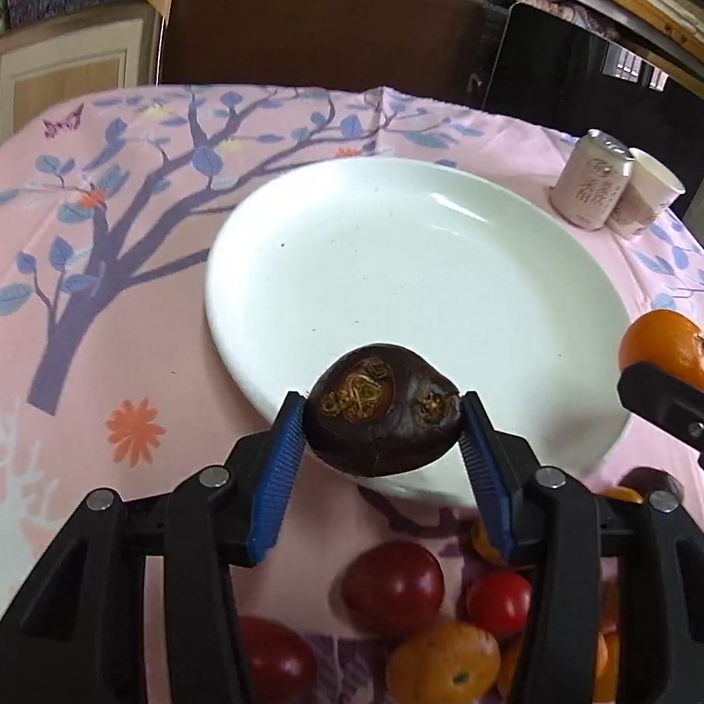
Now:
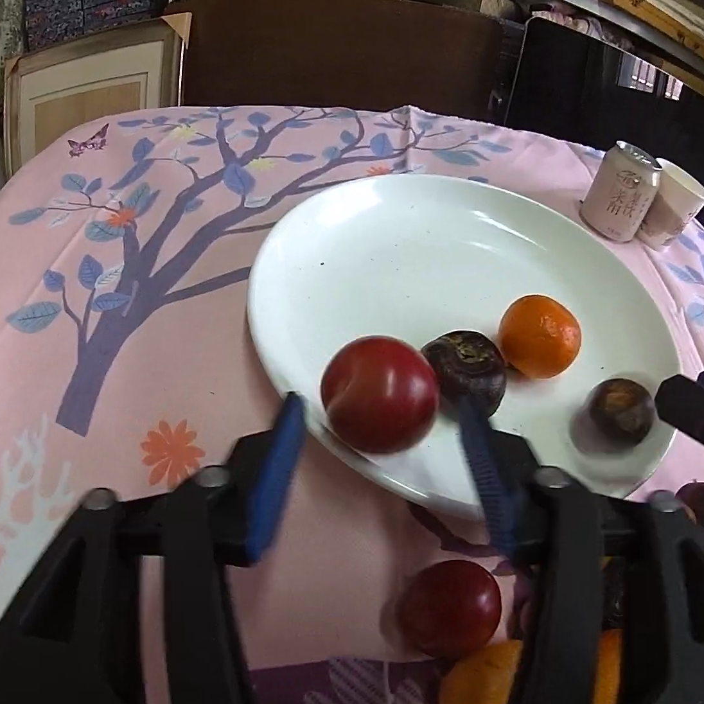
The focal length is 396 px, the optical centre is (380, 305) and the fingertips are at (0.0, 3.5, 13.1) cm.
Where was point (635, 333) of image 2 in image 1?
[597, 323]
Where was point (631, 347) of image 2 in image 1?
[592, 336]
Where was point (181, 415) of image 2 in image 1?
[143, 394]
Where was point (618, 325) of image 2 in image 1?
[581, 314]
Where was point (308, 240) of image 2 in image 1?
[268, 222]
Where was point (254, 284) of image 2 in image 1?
[211, 266]
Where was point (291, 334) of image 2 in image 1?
[248, 314]
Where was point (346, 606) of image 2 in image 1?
[297, 583]
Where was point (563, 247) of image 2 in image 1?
[529, 235]
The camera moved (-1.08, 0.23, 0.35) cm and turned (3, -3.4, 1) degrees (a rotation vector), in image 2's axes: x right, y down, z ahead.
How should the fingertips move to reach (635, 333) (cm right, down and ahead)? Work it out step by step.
Match in image 1: (597, 323)
Lens distortion: too large to triangulate
Estimated depth ≈ 22.8 cm
Right of the camera ≈ 17.3 cm
Down from the camera ≈ 1.9 cm
Offset = (right, down, depth) - fingertips = (17.3, 1.9, 22.8) - (0.0, 3.5, 13.1) = (17.3, -1.6, 9.7) cm
Between the fingers? no
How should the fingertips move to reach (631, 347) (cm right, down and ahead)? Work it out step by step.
Match in image 1: (592, 336)
Lens distortion: too large to triangulate
Estimated depth ≈ 22.4 cm
Right of the camera ≈ 16.7 cm
Down from the camera ≈ 2.8 cm
Offset = (right, down, depth) - fingertips = (16.7, 2.8, 22.4) - (0.0, 3.5, 13.1) = (16.7, -0.7, 9.3) cm
Between the fingers? no
